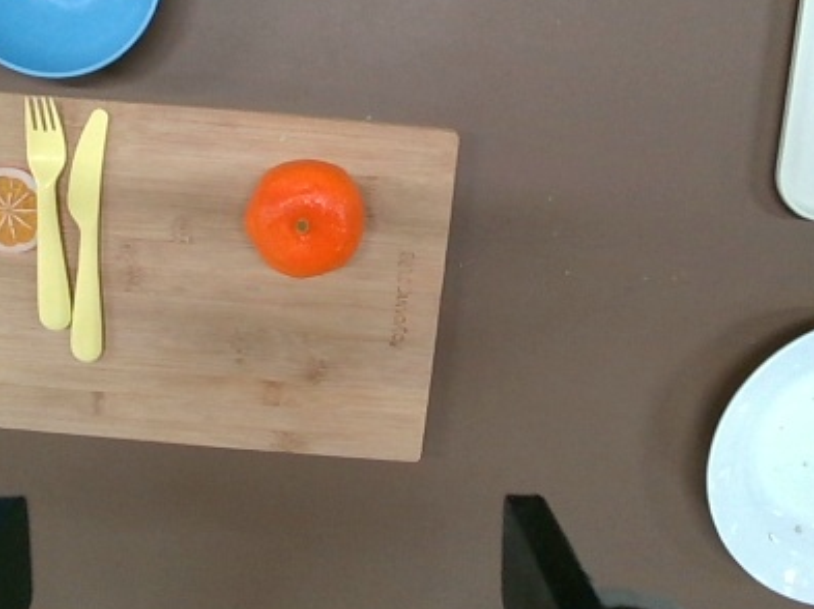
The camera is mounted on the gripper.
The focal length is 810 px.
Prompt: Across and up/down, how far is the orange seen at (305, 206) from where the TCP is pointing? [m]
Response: Right 0.001 m / up 0.037 m.

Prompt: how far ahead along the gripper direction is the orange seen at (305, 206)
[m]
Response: Approximately 0.319 m.

